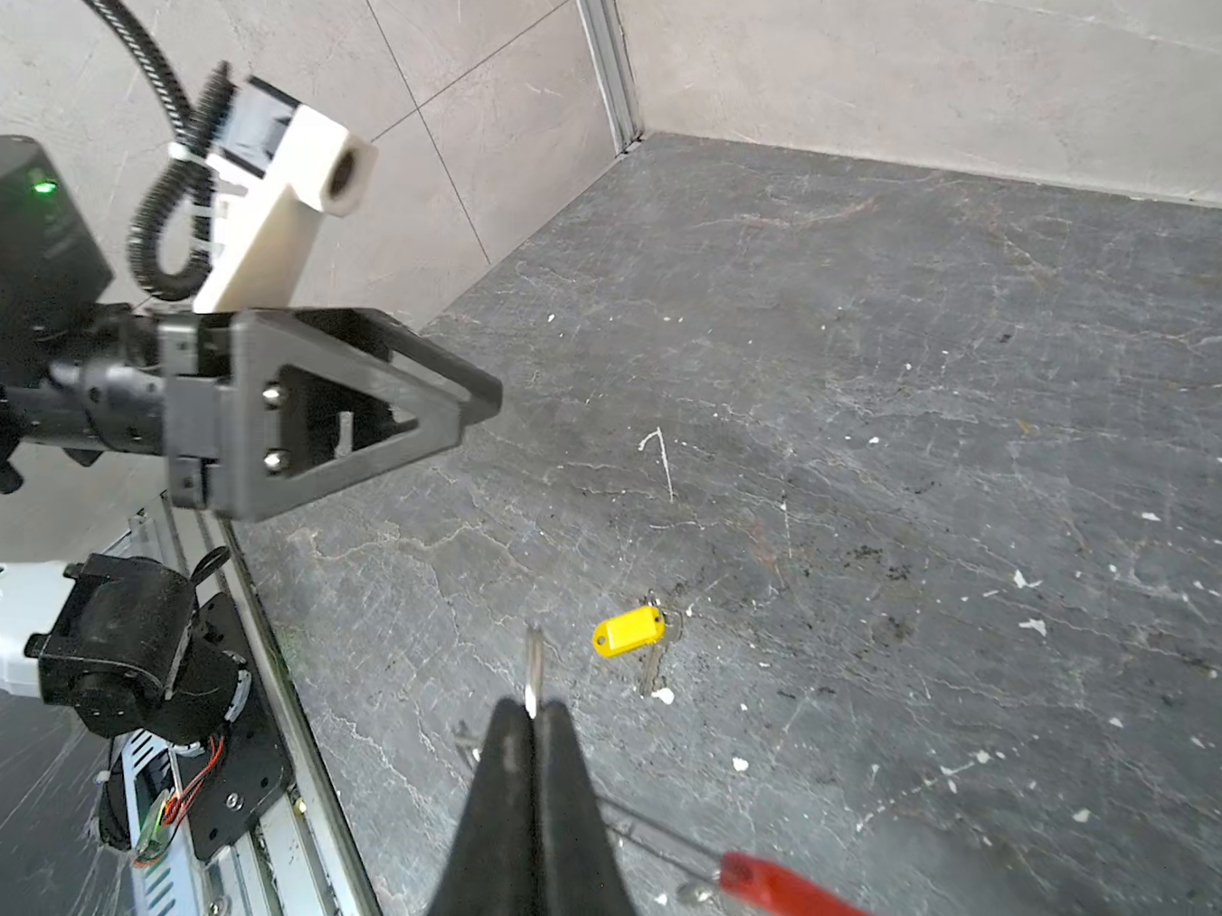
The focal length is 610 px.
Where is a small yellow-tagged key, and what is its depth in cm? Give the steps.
Location: (630, 630)
Edges: (593, 645), (663, 618)
Apparent span = sqrt((663 - 593)**2 + (645 - 618)**2) = 75 px
True span ~ 4.9 cm
Distance from the camera = focal length * true span / apparent span = 610 * 4.9 / 75 = 39.9 cm
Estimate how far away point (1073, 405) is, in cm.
38.7
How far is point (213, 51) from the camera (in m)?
0.602
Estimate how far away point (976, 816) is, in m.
0.281
